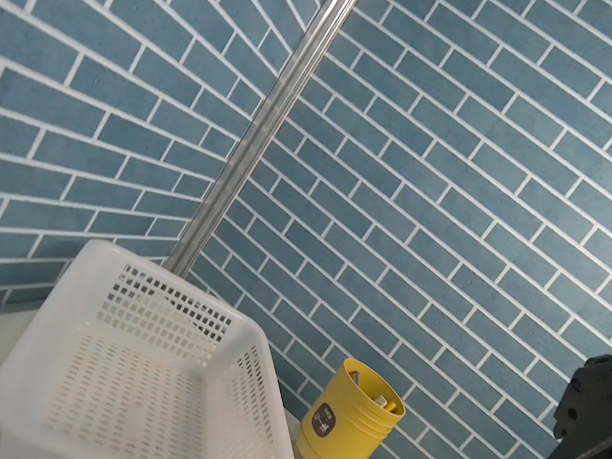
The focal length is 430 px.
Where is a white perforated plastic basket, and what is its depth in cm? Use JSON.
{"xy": [137, 409], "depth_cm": 50.4}
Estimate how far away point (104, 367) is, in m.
0.521
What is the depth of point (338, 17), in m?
0.717
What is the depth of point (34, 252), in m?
0.533
